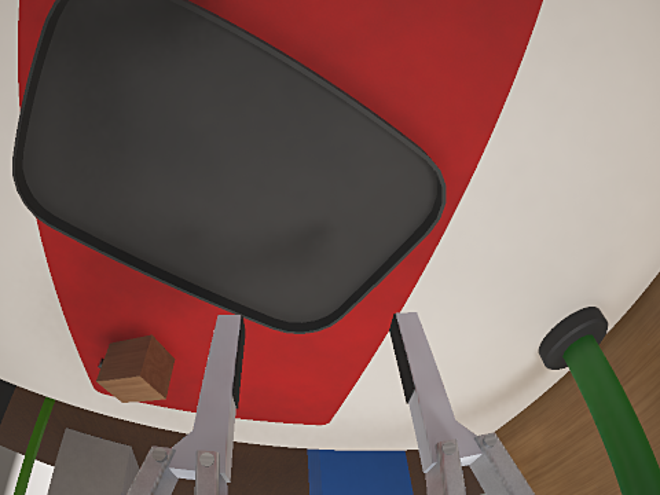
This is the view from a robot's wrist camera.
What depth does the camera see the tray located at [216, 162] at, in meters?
About 0.19 m
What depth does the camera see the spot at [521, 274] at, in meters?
About 0.27 m
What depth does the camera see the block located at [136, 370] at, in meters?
About 0.24 m
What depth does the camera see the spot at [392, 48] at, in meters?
About 0.16 m
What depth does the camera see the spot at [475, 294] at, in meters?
About 0.28 m
